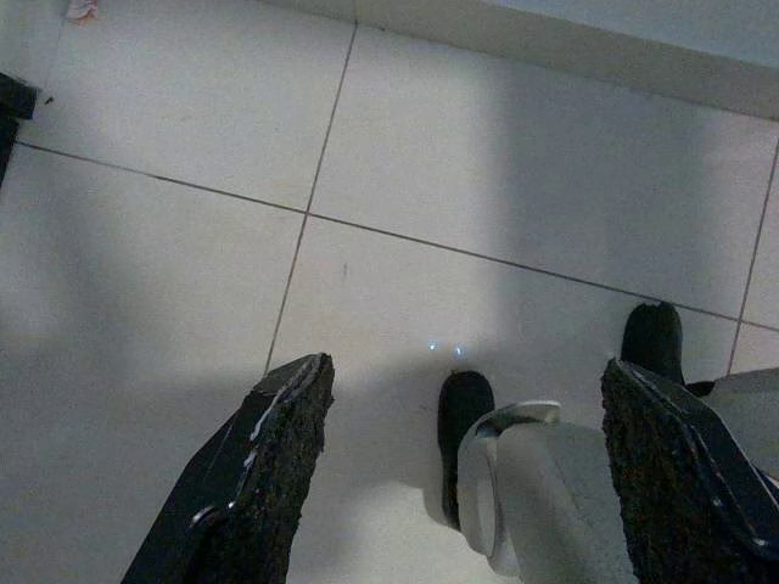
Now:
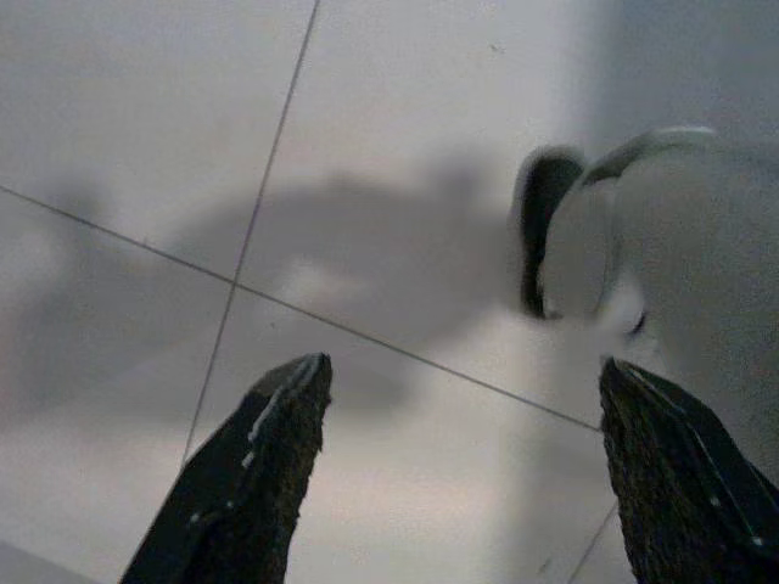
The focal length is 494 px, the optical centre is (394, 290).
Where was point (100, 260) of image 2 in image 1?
out of view
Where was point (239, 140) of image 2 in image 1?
hidden
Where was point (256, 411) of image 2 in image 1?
on the gripper
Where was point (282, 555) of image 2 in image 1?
on the gripper
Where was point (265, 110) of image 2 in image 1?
hidden
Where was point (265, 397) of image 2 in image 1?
on the gripper
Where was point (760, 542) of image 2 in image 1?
on the gripper
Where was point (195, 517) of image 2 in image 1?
on the gripper
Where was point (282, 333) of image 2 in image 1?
out of view
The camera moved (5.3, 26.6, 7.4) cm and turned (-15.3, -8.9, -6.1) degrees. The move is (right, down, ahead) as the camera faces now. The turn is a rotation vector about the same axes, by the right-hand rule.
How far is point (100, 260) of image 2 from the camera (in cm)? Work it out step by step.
Same point in image 1: out of view, so can't triangulate
Depth ≈ 66.0 cm
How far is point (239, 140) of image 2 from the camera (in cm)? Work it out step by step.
Same point in image 1: hidden, so can't triangulate
Depth ≈ 60.0 cm
